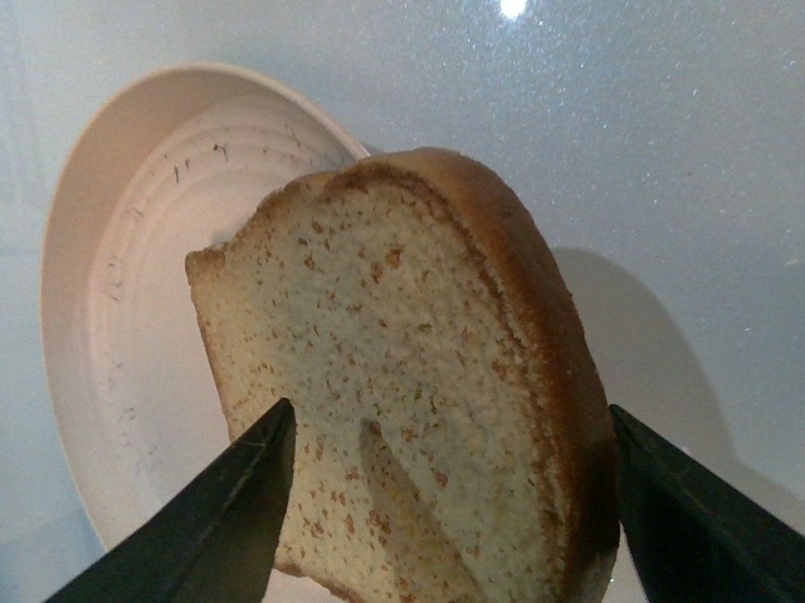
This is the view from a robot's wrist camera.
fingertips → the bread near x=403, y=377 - 1 cm
